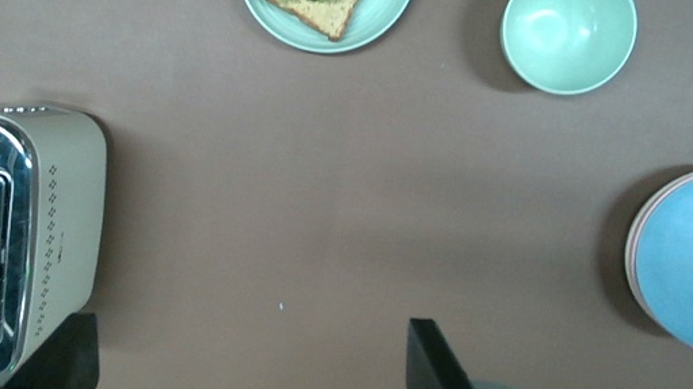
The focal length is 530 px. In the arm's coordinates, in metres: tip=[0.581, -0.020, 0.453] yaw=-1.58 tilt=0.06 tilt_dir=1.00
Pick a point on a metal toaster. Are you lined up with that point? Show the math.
Metal toaster: at (15, 172)
Going straight down, the gripper lands at: (299, 179)
Gap right in the picture ≈ -0.242 m
Gap up in the picture ≈ 0.029 m
Picture right, in the arm's axes = (cos(yaw), sin(yaw)) = (cos(-1.58), sin(-1.58)) = (-0.009, -1.000)
Picture up, in the arm's axes = (-sin(yaw), cos(yaw)) = (1.000, -0.009)
Move = gap right * picture right + gap up * picture up = -0.242 * (-0.009, -1.000) + 0.029 * (1.000, -0.009) = (0.031, 0.242) m
New position = tip + move = (0.581, -0.020) + (0.031, 0.242) = (0.612, 0.222) m
Distance to move = sqrt(0.031^2 + 0.242^2) = 0.244 m
Lined up (within 0.02 m)? 0.244 >= 0.02, so no
